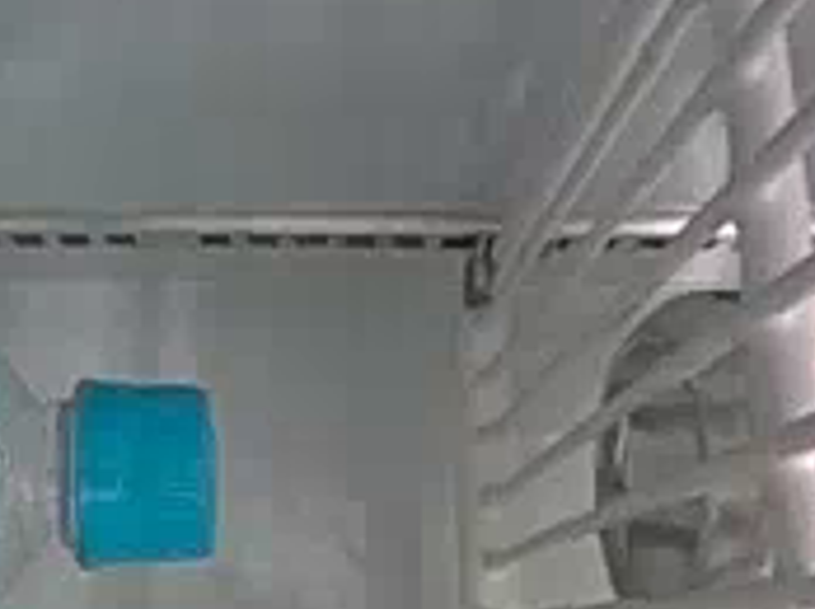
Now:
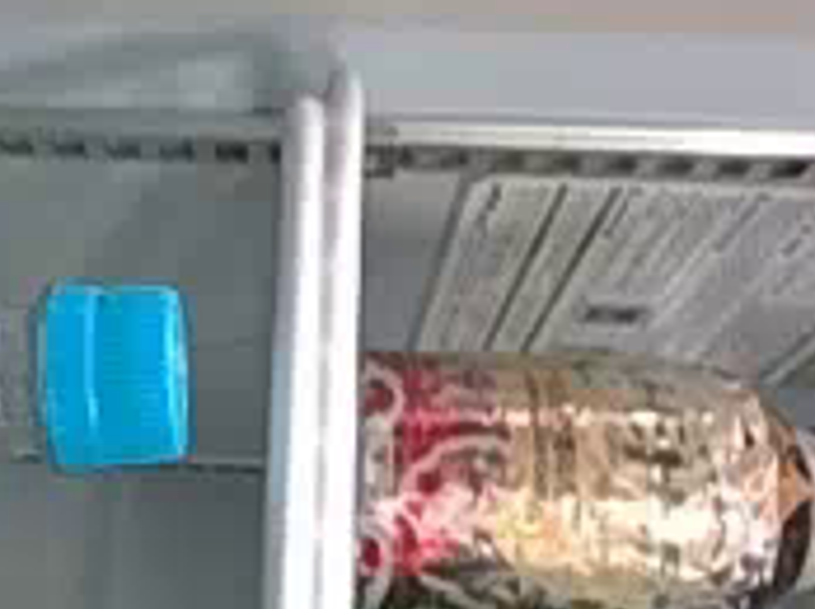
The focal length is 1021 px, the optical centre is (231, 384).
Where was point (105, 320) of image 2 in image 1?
moved
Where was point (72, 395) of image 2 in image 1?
moved
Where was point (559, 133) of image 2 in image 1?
out of view
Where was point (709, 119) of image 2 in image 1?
out of view
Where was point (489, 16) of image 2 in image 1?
out of view
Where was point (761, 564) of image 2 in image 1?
out of view
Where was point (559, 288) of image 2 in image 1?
out of view
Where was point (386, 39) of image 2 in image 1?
out of view
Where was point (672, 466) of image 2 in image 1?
out of view
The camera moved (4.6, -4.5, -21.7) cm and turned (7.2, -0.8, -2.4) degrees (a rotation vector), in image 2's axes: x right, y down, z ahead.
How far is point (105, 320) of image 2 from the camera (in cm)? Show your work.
Same point in image 1: it moved, so can't triangulate
Depth ≈ 17.1 cm
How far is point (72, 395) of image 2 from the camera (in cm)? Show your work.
Same point in image 1: it moved, so can't triangulate
Depth ≈ 17.2 cm
